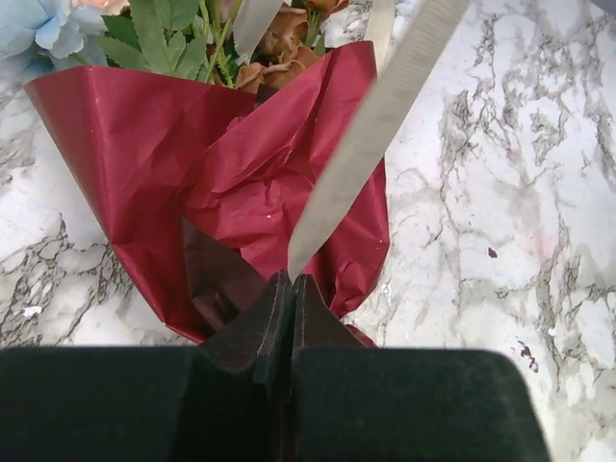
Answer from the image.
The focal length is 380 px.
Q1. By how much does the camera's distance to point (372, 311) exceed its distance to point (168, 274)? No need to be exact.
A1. approximately 0.07 m

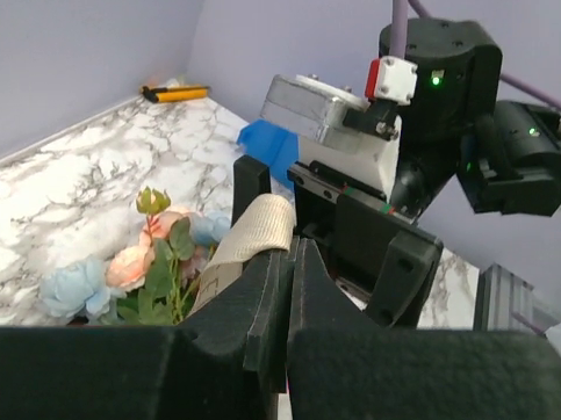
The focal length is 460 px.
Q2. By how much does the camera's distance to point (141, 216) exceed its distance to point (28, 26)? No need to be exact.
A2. approximately 0.10 m

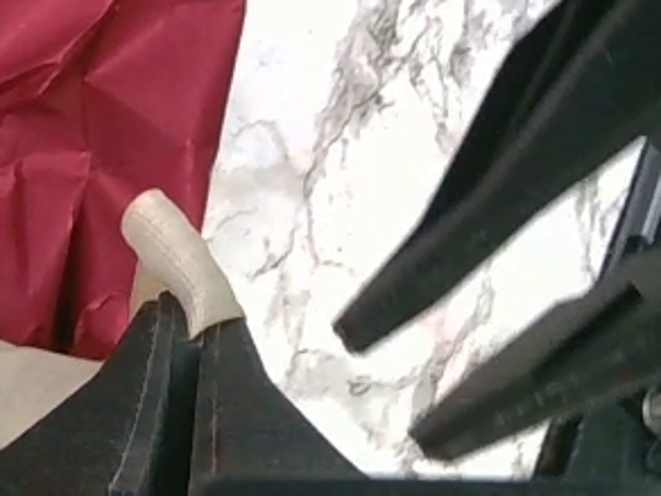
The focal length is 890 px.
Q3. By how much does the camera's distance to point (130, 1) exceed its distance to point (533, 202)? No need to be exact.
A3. approximately 0.13 m

